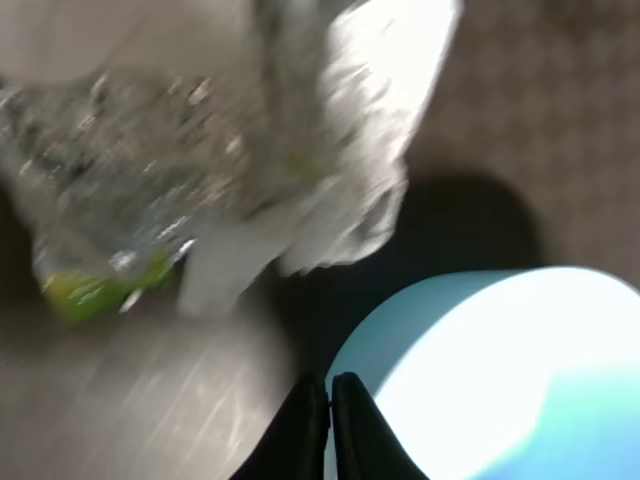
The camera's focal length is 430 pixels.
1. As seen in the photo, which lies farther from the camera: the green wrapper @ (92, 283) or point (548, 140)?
Point (548, 140)
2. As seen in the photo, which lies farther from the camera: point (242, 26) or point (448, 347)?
Point (448, 347)
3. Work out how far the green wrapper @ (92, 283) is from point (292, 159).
53 millimeters
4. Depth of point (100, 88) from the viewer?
83 millimeters
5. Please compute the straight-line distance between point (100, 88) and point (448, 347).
131 millimeters
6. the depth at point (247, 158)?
91 millimeters
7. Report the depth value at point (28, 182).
90 millimeters
